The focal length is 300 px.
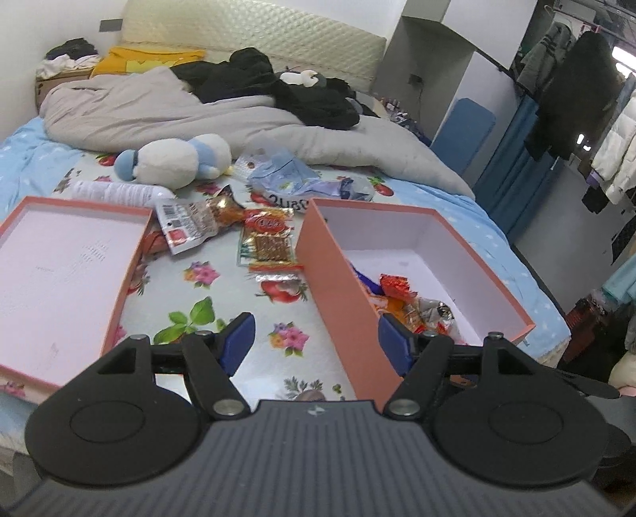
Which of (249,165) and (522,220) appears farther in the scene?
(522,220)

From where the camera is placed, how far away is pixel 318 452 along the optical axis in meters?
0.047

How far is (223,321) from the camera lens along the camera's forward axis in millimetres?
400

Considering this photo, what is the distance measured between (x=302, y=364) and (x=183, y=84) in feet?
3.541

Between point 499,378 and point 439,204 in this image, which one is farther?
point 439,204

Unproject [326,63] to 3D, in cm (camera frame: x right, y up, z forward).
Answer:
(5.7, 129.7, 178.3)

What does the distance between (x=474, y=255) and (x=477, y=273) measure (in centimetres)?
3.6

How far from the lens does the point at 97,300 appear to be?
0.340 meters

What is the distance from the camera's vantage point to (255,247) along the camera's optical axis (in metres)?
0.535

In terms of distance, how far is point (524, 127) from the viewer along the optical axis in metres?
1.920

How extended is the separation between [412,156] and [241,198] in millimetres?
656

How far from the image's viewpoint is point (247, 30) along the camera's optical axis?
4.918ft

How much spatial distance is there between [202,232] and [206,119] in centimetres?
38.9

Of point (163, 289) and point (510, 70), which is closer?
point (163, 289)

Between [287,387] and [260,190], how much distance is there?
0.445m

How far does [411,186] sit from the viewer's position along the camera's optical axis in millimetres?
979

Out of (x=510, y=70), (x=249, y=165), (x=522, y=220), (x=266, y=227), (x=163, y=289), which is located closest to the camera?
(x=163, y=289)

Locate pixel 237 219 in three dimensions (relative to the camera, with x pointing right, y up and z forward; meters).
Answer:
(-0.152, 0.058, 0.544)

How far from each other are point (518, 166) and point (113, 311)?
2.694 m

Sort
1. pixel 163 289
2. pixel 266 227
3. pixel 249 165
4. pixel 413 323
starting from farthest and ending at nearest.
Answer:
pixel 249 165, pixel 266 227, pixel 413 323, pixel 163 289

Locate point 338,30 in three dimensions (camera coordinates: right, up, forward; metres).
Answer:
(0.138, 1.503, 1.633)

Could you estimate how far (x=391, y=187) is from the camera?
921 mm

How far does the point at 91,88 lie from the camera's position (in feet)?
2.578
